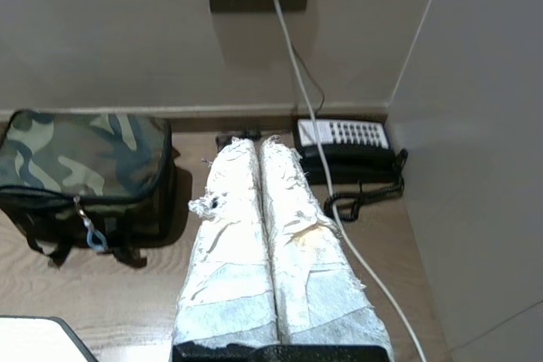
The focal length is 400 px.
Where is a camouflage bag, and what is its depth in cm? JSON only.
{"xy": [78, 178], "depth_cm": 70.3}
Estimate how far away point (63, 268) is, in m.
0.792
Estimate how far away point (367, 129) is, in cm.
92.9
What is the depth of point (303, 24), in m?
0.755
